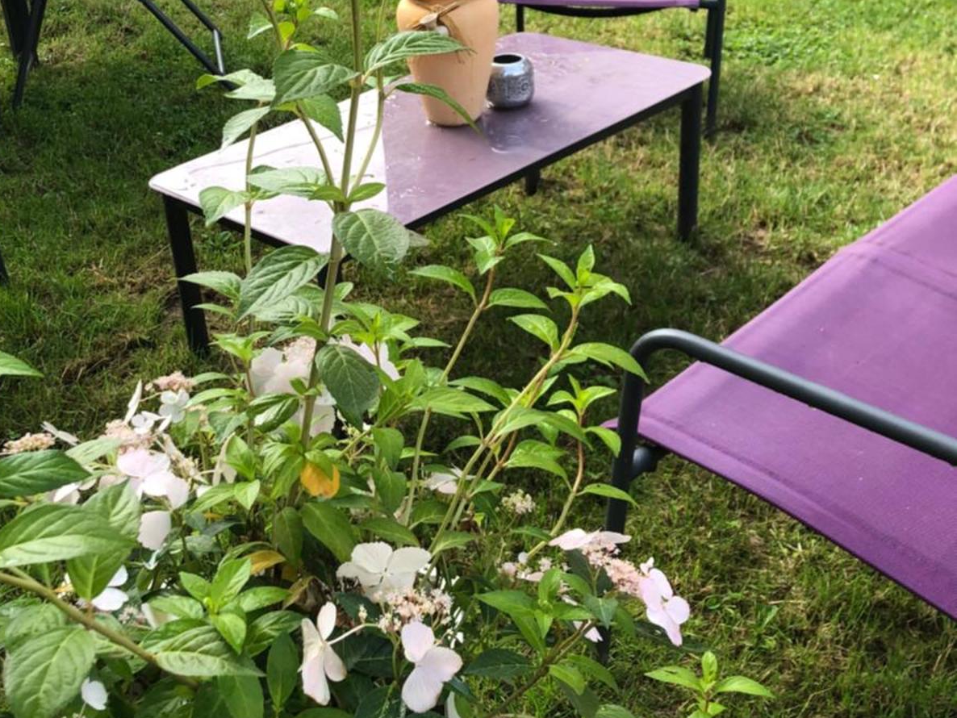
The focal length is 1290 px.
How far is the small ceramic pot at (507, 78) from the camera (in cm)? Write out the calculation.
Endpoints: (510, 52), (510, 111)
Physical size ~ 13.0 cm
Size in the image = 111 - 52 = 59 px
Distance from the camera = focal length * physical size / size in the image = 1290 * 13.0 / 59 = 284.2 cm
